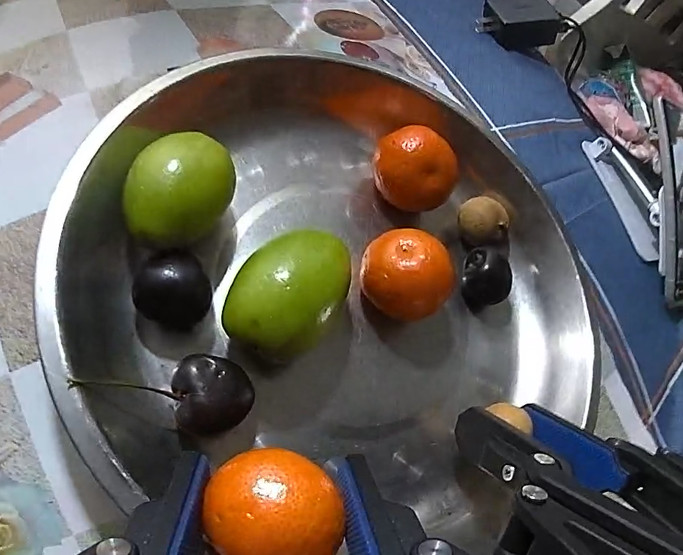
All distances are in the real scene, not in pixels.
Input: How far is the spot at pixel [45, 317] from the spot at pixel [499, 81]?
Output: Around 35.1 cm
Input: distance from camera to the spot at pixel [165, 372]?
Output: Around 14.6 cm
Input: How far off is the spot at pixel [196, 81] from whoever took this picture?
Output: Around 17.1 cm
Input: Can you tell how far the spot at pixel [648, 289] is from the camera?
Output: Around 29.7 cm
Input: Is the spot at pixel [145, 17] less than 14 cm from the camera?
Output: No
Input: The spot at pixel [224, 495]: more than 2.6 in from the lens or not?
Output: Yes
